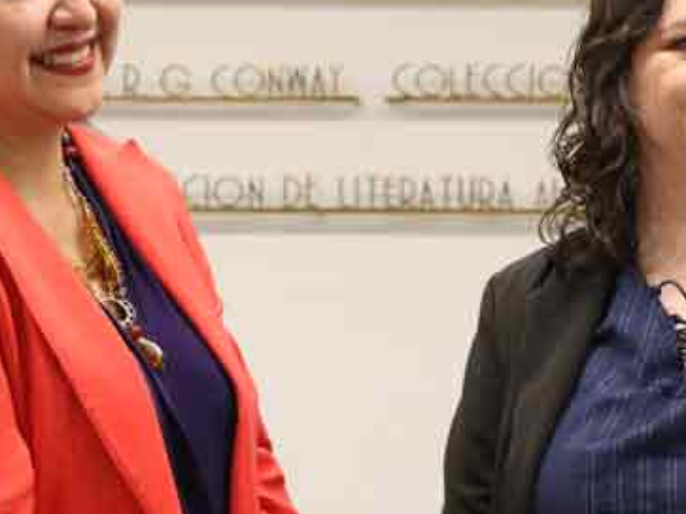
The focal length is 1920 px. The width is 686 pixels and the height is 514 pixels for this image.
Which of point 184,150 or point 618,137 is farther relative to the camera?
point 184,150

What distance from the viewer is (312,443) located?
204 inches

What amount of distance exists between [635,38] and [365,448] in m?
3.14

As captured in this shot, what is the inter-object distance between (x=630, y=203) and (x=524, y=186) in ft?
9.40

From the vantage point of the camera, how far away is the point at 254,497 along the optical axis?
2.00 metres

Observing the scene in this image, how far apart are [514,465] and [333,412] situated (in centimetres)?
312

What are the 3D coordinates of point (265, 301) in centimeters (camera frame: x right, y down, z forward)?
(-21, 12, 517)

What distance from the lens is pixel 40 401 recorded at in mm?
1807

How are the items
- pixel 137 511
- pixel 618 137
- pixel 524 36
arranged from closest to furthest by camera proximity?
pixel 137 511 < pixel 618 137 < pixel 524 36

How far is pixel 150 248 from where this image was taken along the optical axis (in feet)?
6.73

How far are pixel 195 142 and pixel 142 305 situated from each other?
3.19 m

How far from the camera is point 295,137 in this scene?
16.8 feet

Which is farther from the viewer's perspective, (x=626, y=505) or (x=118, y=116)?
(x=118, y=116)

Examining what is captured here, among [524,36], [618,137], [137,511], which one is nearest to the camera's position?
[137,511]

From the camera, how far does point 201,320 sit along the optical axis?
2.02 metres

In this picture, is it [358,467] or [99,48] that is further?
[358,467]

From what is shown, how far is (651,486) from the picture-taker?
6.52 ft

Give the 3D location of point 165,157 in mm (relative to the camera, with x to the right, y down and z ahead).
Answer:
(-477, -267, 5185)

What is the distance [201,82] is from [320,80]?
0.33 meters

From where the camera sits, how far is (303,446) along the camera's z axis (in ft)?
17.0

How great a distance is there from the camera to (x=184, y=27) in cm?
514

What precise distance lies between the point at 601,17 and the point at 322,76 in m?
2.96

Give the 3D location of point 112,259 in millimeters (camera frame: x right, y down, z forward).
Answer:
(-238, 3, 2000)
